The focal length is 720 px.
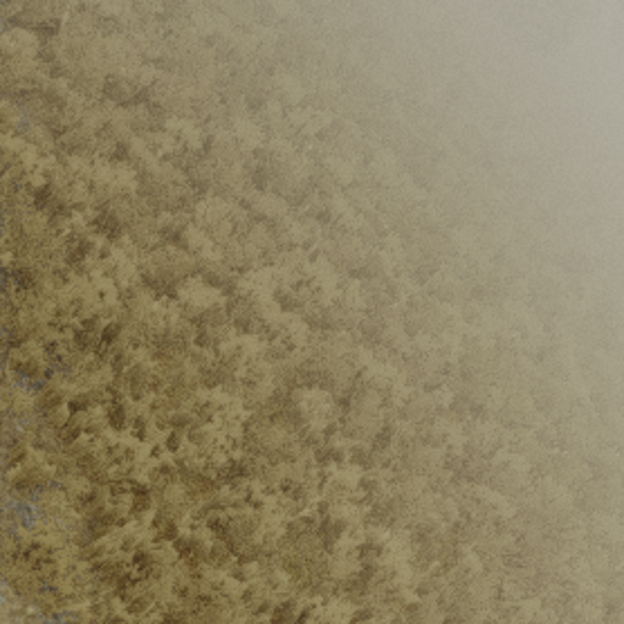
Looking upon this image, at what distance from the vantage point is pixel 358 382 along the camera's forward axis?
29.5ft

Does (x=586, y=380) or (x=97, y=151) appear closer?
(x=97, y=151)

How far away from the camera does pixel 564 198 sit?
24015 millimetres

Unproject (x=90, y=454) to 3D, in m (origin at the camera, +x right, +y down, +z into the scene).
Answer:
(-1.84, 1.19, 5.71)

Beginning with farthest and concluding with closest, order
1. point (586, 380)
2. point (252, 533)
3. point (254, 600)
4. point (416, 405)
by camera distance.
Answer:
point (586, 380) > point (416, 405) > point (252, 533) > point (254, 600)

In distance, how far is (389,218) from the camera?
12725 millimetres

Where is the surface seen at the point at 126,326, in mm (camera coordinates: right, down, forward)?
(-1815, 173, 6936)

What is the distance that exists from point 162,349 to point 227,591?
286 centimetres

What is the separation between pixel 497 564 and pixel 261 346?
3572 mm

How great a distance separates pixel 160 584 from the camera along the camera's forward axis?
5155 millimetres

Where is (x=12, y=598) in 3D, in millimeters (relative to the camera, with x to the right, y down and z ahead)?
(-2030, 1931, 4467)

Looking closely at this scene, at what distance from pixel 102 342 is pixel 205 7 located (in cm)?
884

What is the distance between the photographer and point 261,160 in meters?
11.2

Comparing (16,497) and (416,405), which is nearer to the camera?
(16,497)

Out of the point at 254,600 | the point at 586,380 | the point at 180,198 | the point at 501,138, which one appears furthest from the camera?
the point at 501,138

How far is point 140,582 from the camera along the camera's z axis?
502 cm

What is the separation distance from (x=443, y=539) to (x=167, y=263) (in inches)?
179

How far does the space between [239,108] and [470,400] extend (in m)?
5.73

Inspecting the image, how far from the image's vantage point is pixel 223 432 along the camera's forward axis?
6277 mm

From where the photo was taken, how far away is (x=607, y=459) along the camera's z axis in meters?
12.0

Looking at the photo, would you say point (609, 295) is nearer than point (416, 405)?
No

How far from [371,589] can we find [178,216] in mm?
4820

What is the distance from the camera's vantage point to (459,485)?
8872 mm
